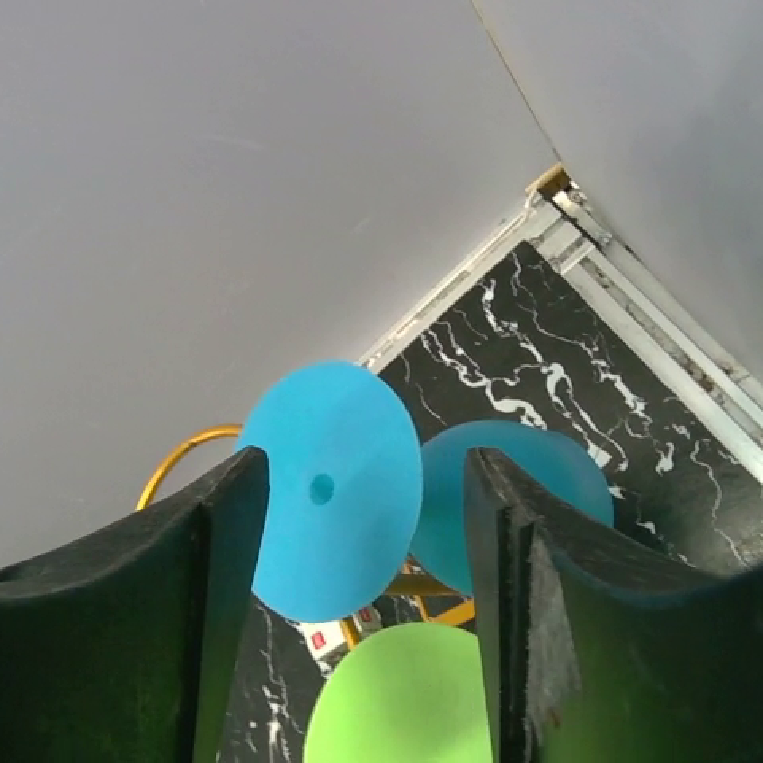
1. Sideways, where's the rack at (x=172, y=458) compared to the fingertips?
left by 7.4 centimetres
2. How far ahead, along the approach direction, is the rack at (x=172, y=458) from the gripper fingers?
about 4.5 centimetres
